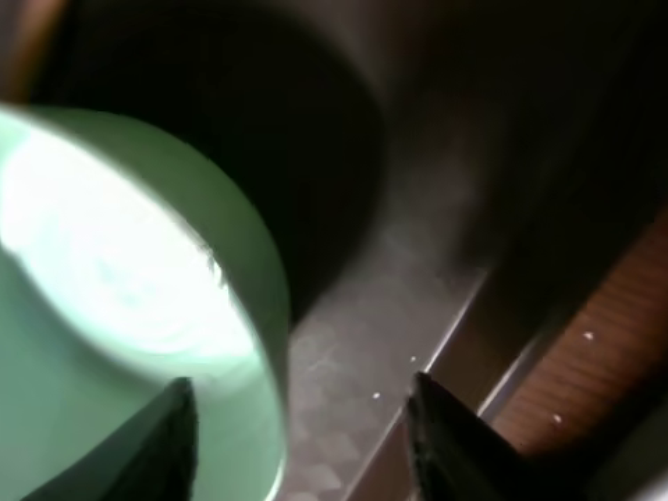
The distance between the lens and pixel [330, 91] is 4.1 in.
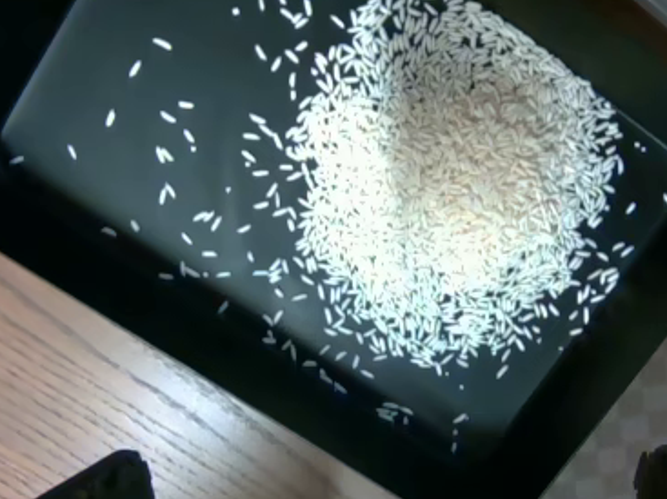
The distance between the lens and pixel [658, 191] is 9.4 in.
